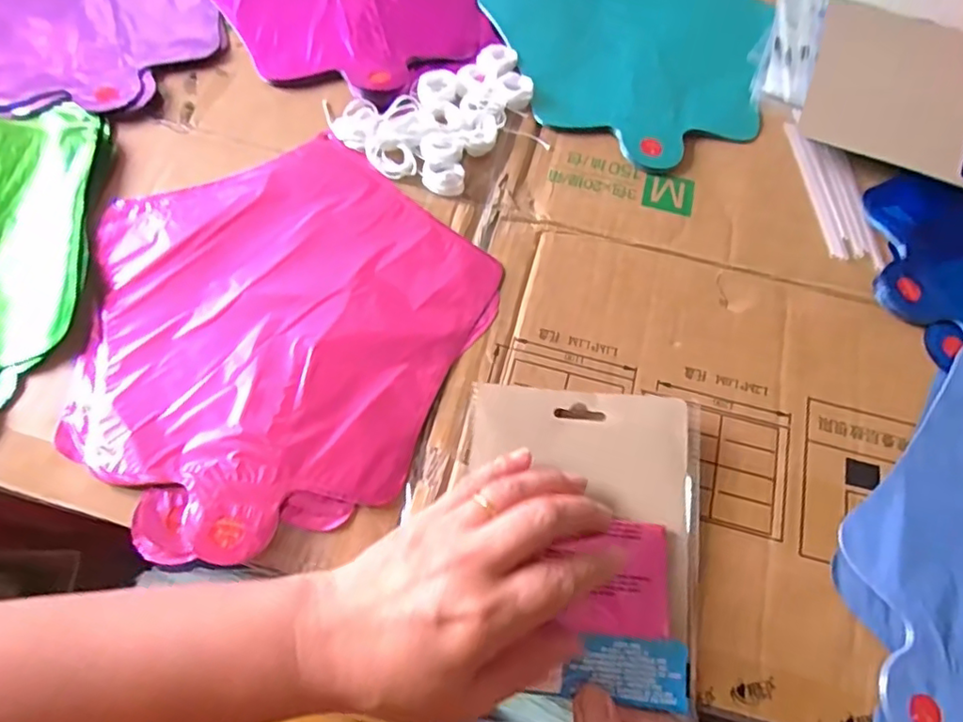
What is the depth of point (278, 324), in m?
0.34
